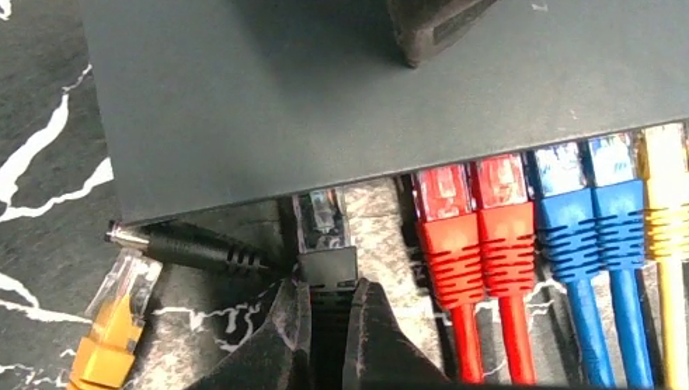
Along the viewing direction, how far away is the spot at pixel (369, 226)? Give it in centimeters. 15.5 cm, roughly.
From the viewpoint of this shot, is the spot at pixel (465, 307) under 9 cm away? No
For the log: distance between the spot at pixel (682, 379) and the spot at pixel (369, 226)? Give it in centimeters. Straight line: 9.2 cm.
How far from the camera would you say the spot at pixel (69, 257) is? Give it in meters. Its depth is about 0.147 m.
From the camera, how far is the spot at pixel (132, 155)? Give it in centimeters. I'd say 12.5 cm.
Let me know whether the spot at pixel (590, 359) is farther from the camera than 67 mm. Yes
